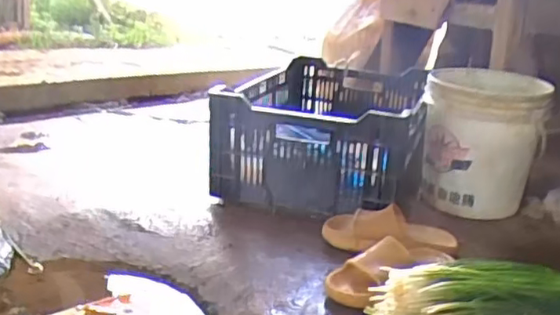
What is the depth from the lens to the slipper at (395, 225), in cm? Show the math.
Edge pixels: (321, 234), (454, 236)
Real size across the view ~ 25.3 cm
Size in pixels = sqrt((454 - 321)**2 + (236 - 234)**2) = 133 px
Focal length ~ 610 px
Depth = focal length * real size / size in pixels = 610 * 25.3 / 133 = 116.0 cm
